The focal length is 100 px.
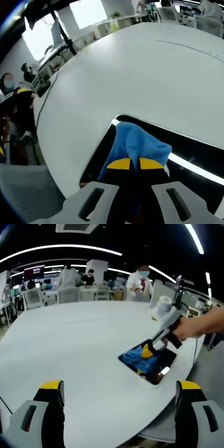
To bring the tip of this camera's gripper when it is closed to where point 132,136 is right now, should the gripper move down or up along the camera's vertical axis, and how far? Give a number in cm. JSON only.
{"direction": "up", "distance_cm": 2.8}

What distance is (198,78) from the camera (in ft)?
0.50

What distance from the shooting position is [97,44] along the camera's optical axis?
51.8 cm

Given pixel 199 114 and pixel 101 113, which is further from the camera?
pixel 101 113

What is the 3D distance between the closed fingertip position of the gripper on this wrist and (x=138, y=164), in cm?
3.3

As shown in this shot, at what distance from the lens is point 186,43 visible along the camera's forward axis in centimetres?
25.3

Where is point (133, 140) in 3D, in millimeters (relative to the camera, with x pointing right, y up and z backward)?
(26, -34, -113)

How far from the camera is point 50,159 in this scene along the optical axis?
0.19 meters

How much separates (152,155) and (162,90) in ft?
0.43

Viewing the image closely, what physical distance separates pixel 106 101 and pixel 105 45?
1.312ft

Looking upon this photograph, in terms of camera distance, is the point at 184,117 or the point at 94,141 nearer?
the point at 184,117

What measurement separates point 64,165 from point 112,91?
0.19 m

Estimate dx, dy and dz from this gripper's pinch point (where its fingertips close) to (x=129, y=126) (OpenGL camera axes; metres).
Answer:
(-0.011, 0.039, -0.006)

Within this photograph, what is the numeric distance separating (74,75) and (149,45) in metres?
0.31

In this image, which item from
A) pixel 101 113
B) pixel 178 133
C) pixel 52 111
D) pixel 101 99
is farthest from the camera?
pixel 52 111

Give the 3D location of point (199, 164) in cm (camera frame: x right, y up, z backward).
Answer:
(11.6, -7.4, -8.1)

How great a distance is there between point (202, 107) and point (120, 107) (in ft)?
0.52

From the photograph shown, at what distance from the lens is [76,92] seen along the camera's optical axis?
0.900 feet

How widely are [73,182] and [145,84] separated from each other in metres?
0.25

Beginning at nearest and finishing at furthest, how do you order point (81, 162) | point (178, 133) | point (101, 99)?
point (178, 133), point (81, 162), point (101, 99)

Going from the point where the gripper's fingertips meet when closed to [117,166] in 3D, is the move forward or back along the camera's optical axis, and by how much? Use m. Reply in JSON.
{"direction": "back", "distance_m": 0.038}

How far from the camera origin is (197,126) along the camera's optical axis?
4.39 inches

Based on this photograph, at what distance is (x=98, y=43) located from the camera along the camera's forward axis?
532 mm

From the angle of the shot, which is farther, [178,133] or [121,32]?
[121,32]

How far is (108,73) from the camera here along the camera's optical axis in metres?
0.26

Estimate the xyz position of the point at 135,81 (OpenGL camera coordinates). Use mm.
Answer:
(50, 69, -211)

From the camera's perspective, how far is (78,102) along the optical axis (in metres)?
0.25
